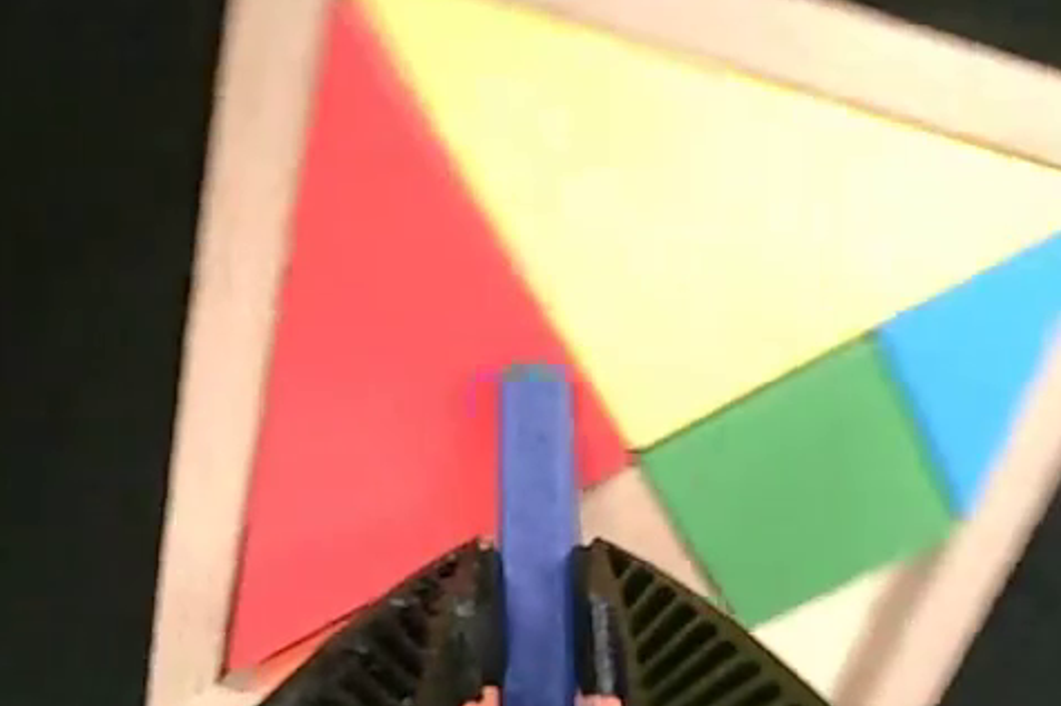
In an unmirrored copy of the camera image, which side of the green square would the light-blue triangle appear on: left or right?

right

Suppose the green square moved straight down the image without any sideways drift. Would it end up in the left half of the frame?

no

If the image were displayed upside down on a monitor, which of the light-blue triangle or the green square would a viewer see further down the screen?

the light-blue triangle

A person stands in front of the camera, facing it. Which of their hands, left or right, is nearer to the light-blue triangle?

left

